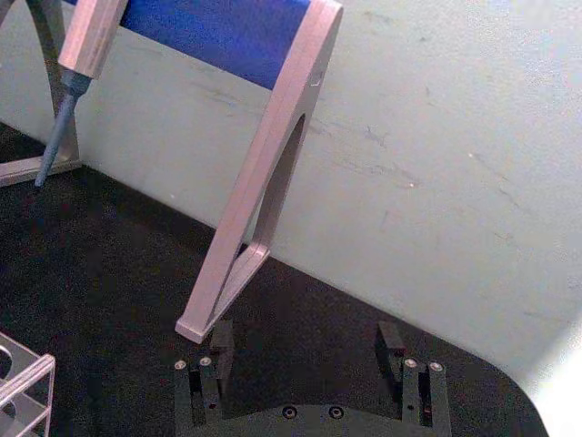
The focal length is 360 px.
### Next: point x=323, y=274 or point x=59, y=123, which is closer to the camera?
Point x=59, y=123

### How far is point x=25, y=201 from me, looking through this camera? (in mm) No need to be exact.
About 375 mm

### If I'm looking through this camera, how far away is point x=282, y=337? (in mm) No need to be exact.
About 337 mm

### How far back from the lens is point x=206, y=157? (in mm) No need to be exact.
About 441 mm

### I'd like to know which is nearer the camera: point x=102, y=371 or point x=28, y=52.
Point x=102, y=371

